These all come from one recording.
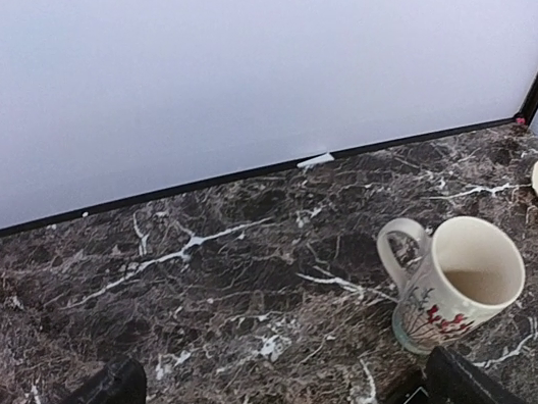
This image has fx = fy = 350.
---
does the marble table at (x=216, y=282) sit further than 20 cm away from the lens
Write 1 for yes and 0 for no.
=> 1
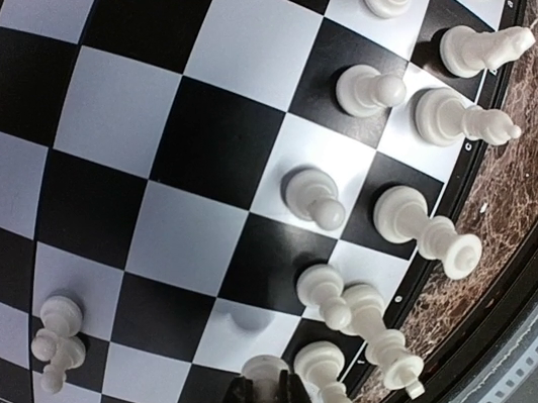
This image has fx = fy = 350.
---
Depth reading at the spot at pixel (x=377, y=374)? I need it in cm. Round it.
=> 16 cm.
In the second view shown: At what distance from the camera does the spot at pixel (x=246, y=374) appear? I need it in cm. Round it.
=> 9 cm.
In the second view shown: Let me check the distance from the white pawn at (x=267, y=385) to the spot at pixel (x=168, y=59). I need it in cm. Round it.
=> 10 cm.
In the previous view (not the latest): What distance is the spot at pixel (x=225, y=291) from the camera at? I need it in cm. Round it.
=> 39 cm.
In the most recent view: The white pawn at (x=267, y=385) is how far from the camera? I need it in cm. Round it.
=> 9 cm.
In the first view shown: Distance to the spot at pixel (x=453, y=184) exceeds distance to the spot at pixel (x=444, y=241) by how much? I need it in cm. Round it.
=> 22 cm.
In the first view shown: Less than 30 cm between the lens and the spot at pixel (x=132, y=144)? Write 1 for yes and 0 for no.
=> 0
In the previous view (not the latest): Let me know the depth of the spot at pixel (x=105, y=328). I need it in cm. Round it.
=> 35 cm.
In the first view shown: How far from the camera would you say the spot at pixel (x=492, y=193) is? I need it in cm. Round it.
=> 50 cm.
